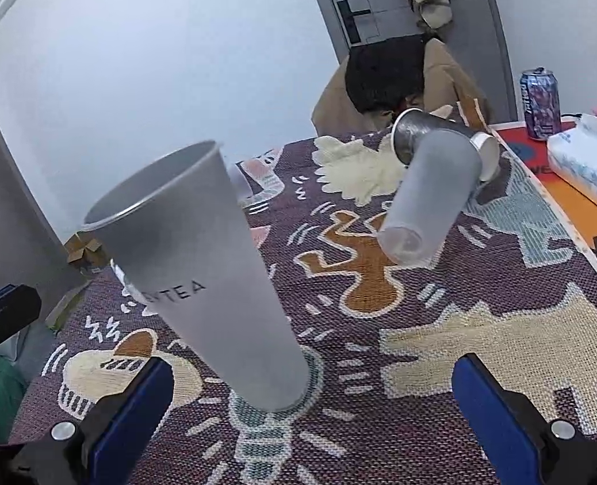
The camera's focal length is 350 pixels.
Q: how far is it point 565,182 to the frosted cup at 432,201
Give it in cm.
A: Roughly 21.9 cm.
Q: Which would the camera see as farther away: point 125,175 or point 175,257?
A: It would be point 125,175.
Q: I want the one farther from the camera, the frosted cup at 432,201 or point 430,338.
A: The frosted cup at 432,201, I'd say.
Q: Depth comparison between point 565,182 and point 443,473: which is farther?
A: Point 565,182 lies farther out.
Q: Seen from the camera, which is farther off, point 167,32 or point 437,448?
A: It would be point 167,32.
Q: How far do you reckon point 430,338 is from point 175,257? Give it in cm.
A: Just about 19.4 cm.
